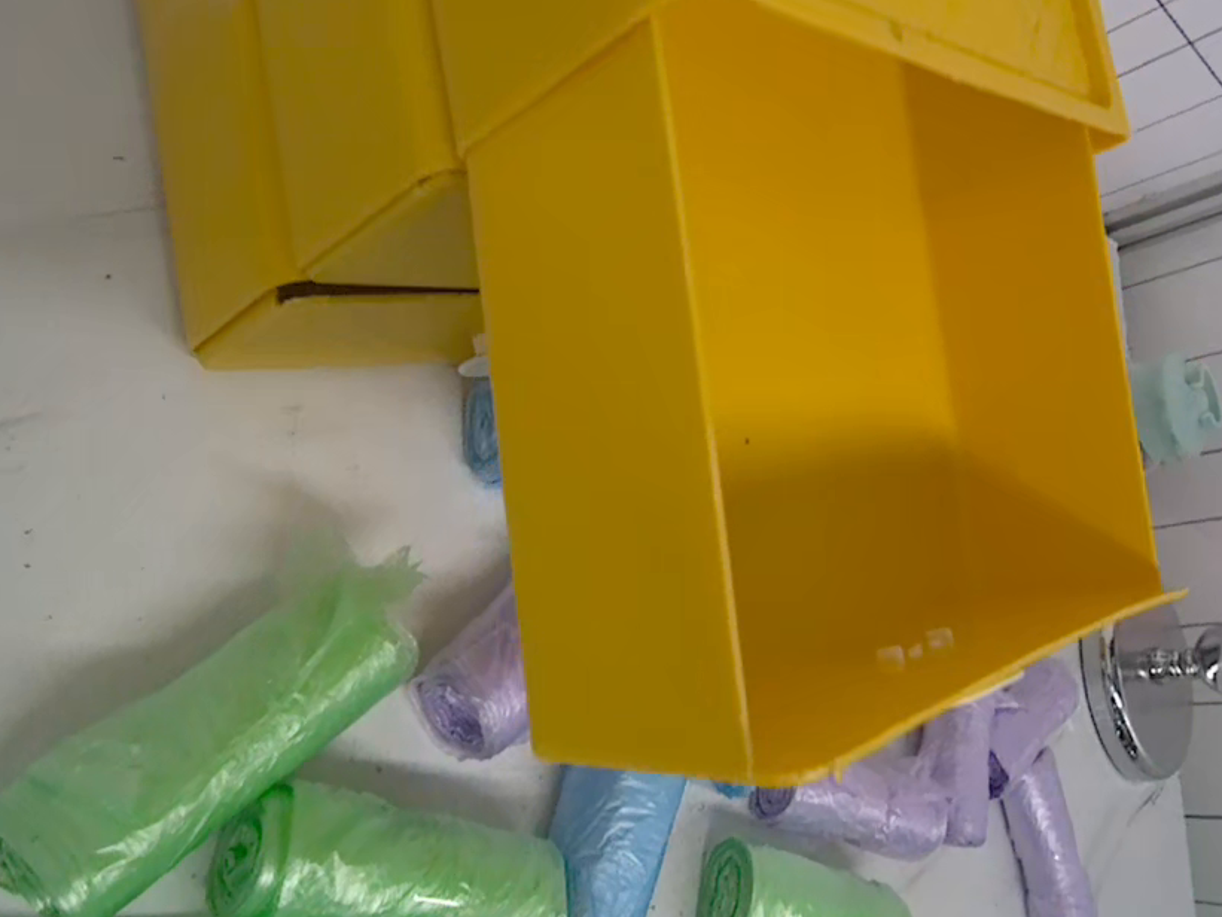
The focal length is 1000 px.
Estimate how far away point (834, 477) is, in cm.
28.2
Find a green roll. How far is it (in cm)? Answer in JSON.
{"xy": [334, 873], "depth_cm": 27.4}
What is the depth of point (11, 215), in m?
0.280
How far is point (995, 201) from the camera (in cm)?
31.3
